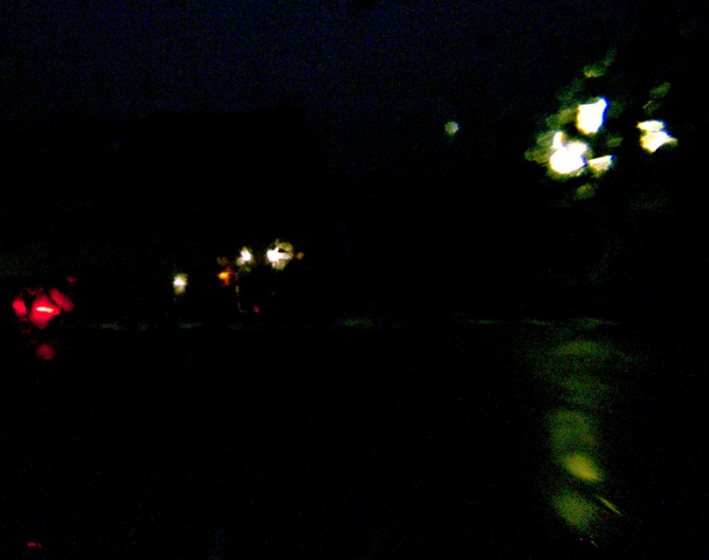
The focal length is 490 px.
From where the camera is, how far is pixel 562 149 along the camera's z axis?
104 ft

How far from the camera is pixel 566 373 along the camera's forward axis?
10085mm

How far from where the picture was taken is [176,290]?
18.5 m

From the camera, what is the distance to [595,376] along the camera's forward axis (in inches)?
385

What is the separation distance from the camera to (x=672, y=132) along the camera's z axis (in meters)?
22.6

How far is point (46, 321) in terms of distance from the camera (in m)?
11.2
